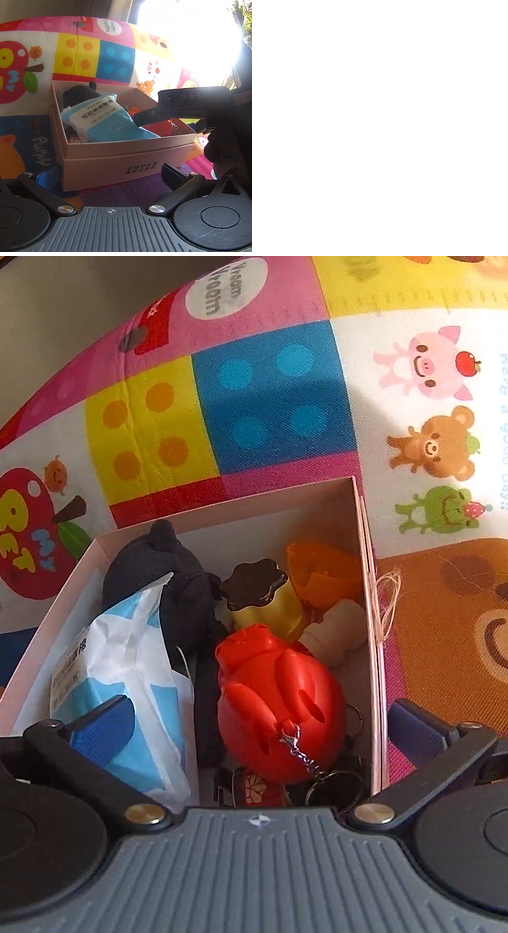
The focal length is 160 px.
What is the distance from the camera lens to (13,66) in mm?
230

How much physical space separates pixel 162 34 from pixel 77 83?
37.1cm

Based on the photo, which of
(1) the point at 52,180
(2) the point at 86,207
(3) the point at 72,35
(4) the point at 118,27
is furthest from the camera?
(4) the point at 118,27

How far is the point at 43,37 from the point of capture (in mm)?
255

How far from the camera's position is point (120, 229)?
0.159 ft

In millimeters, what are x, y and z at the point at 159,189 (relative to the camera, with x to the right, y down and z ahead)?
(48, 88, 200)

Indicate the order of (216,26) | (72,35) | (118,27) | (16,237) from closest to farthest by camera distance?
(16,237) < (72,35) < (118,27) < (216,26)

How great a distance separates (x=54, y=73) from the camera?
285 millimetres

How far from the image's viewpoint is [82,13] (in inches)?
28.31

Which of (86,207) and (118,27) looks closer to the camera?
(86,207)

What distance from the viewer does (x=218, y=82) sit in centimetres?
154.9

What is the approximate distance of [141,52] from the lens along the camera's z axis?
1.290 ft

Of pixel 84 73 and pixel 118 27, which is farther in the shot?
pixel 118 27

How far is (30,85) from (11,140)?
128 millimetres

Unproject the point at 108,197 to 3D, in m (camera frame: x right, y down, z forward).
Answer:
(-0.019, 0.083, 0.168)

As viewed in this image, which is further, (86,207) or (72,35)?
(72,35)

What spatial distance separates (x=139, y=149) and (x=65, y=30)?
0.30 metres

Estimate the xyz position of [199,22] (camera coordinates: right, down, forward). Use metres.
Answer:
(1.137, -1.534, 1.751)

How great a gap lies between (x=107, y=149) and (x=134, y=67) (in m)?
0.30

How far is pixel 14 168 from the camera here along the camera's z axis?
151 millimetres

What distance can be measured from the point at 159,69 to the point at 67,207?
451mm

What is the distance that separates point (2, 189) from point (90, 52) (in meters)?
0.33

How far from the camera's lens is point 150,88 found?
17.60 inches
